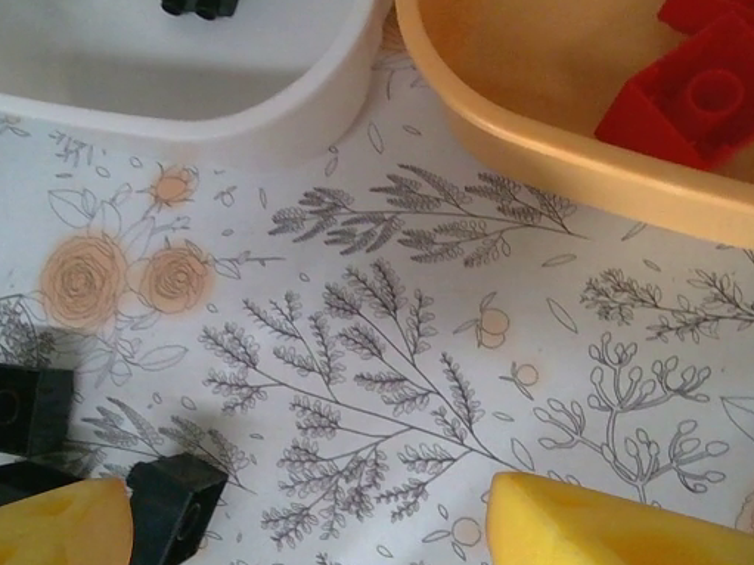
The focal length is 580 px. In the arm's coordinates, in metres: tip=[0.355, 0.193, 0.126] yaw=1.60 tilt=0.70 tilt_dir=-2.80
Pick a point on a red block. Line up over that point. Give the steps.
Red block: at (697, 105)
Going straight down, the gripper lands at: (387, 456)
Error right in the picture ≈ 0.094 m
Error up in the picture ≈ 0.093 m
Picture right, in the arm's axes = (cos(yaw), sin(yaw)) = (cos(1.60), sin(1.60)) = (-0.029, 1.000)
Picture up, in the arm's axes = (-sin(yaw), cos(yaw)) = (-1.000, -0.029)
Move = error right * picture right + error up * picture up = 0.094 * (-0.029, 1.000) + 0.093 * (-1.000, -0.029) = (-0.096, 0.091) m
Target = tip + move = (0.355, 0.193) + (-0.096, 0.091) = (0.259, 0.284) m
Length of the move = sqrt((-0.096)^2 + 0.091^2) = 0.132 m
Lined up before the move (within 0.02 m)? 0.132 >= 0.02, so no
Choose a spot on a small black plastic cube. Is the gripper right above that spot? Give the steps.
Small black plastic cube: at (177, 489)
Going straight down, the gripper lands at: (387, 456)
Error right in the picture ≈ -0.062 m
Error up in the picture ≈ -0.008 m
Picture right, in the arm's axes = (cos(yaw), sin(yaw)) = (cos(1.60), sin(1.60)) = (-0.029, 1.000)
Picture up, in the arm's axes = (-sin(yaw), cos(yaw)) = (-1.000, -0.029)
Move = error right * picture right + error up * picture up = -0.062 * (-0.029, 1.000) + (-0.008) * (-1.000, -0.029) = (0.010, -0.062) m
Target = tip + move = (0.355, 0.193) + (0.010, -0.062) = (0.365, 0.131) m
Length of the move = sqrt(0.010^2 + (-0.062)^2) = 0.063 m
Lined up (within 0.02 m)? 0.063 >= 0.02, so no
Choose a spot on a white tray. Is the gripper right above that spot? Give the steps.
White tray: at (37, 24)
Going straight down, the gripper lands at: (387, 456)
Error right in the picture ≈ -0.135 m
Error up in the picture ≈ 0.178 m
Picture right, in the arm's axes = (cos(yaw), sin(yaw)) = (cos(1.60), sin(1.60)) = (-0.029, 1.000)
Picture up, in the arm's axes = (-sin(yaw), cos(yaw)) = (-1.000, -0.029)
Move = error right * picture right + error up * picture up = -0.135 * (-0.029, 1.000) + 0.178 * (-1.000, -0.029) = (-0.174, -0.140) m
Target = tip + move = (0.355, 0.193) + (-0.174, -0.140) = (0.181, 0.053) m
Length of the move = sqrt((-0.174)^2 + (-0.140)^2) = 0.223 m
Lined up (within 0.02 m)? 0.223 >= 0.02, so no
